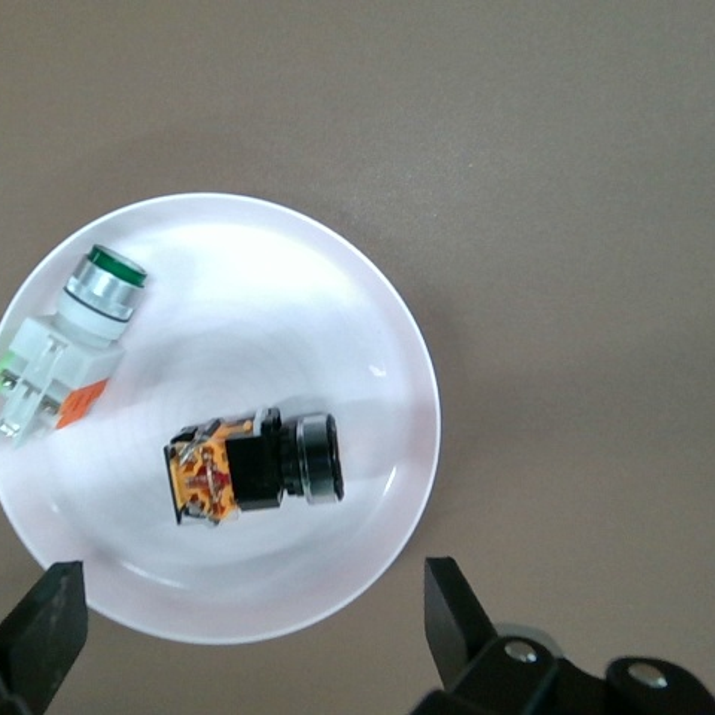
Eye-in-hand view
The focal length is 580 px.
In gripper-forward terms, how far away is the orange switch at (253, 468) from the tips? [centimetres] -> About 5.8 cm
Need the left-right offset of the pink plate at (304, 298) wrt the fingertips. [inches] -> Right 0.7 in
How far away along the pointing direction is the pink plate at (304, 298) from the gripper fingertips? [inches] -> About 3.2 in
